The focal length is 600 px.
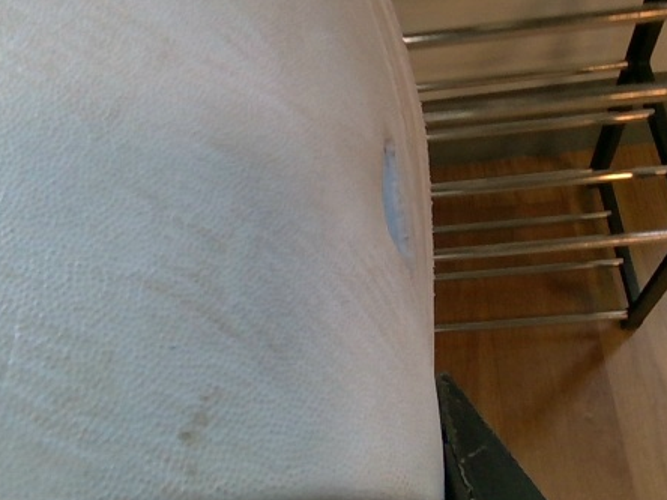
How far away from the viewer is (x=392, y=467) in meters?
0.069

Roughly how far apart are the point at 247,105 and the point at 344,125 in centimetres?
1.3

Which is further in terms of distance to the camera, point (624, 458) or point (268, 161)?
point (624, 458)

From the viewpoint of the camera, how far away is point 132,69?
0.065 meters

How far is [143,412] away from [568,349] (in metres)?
0.619

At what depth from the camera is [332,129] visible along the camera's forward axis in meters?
0.073

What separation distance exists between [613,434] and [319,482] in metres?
0.594

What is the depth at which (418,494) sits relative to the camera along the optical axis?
0.222ft

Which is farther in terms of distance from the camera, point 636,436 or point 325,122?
point 636,436

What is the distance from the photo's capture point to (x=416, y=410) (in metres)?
0.075

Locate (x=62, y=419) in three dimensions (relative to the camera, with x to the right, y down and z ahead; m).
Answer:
(-0.025, 0.016, 0.057)

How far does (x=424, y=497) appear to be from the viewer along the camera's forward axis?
0.069 m

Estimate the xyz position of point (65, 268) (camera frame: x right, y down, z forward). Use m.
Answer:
(-0.026, 0.002, 0.060)

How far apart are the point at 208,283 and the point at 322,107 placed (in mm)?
26

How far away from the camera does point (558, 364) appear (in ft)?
1.984

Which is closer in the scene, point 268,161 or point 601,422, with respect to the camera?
point 268,161

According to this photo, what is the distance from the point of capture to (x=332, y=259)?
6.7 centimetres

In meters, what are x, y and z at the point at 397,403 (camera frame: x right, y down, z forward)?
(0.008, 0.018, 0.071)

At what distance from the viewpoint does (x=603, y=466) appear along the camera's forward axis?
0.552 m

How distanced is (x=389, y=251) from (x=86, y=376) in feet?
0.122
